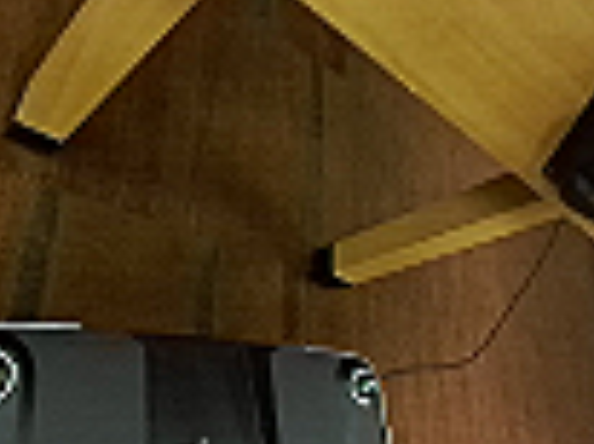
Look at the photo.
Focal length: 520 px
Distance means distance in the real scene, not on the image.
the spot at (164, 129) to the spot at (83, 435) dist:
68.7 centimeters
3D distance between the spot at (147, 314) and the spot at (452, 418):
94.7 centimeters
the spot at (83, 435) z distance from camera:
52.7 centimeters
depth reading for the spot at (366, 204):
144.4 centimeters
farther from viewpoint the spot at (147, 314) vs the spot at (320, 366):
the spot at (147, 314)
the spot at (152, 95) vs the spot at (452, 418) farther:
the spot at (452, 418)
